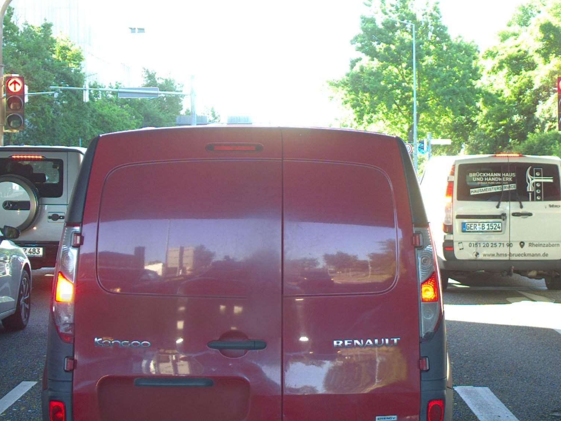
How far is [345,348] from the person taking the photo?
507 cm

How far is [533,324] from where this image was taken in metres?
13.7

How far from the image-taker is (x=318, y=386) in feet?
16.7

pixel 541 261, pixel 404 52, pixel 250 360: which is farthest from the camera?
pixel 404 52

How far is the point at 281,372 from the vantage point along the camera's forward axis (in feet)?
16.6

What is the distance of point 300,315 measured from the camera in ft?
16.6

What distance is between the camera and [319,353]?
5.08 meters

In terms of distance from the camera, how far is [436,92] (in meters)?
73.4

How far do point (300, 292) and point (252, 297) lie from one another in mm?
190

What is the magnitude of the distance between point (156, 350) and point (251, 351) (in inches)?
15.1

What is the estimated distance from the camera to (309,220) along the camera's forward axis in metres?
5.10

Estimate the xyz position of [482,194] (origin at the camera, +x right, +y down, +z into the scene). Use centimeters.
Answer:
(260, -21, 1630)

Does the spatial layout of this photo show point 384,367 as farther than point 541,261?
No

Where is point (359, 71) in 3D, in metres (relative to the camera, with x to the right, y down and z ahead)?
(4.64, -8.09, 74.46)

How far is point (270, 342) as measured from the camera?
5052 mm

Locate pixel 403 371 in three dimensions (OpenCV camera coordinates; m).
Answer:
(0.49, 0.65, 5.11)

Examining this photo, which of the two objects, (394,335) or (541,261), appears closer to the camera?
(394,335)

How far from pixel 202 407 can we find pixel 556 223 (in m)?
11.9

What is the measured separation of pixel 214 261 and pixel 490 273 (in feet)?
38.4

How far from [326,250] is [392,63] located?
71674mm

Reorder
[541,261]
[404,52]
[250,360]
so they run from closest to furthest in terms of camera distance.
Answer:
[250,360] → [541,261] → [404,52]

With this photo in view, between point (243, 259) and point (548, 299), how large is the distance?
11933 mm
